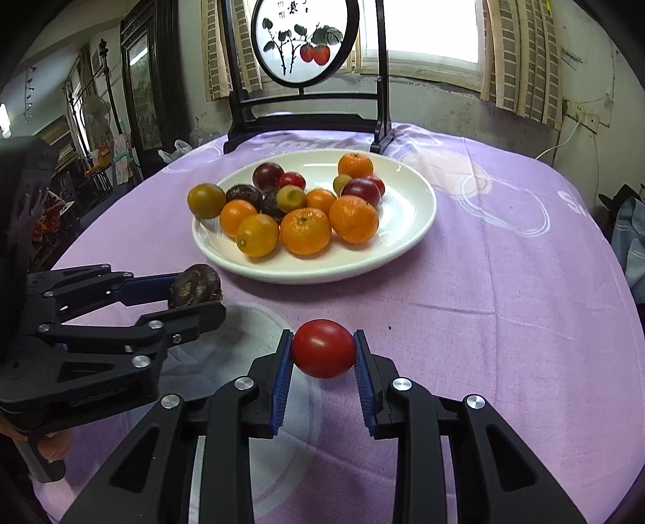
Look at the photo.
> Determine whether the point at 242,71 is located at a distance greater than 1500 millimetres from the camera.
no
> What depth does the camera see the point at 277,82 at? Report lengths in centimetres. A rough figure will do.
I'd say 42 centimetres.
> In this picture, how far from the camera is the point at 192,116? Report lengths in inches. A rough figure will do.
About 48 inches from the camera.
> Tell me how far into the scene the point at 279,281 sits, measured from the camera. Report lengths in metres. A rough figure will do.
Estimated at 0.17 metres.
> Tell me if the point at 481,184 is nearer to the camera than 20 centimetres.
no
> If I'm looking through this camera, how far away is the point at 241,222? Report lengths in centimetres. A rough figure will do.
It's 22 centimetres away.
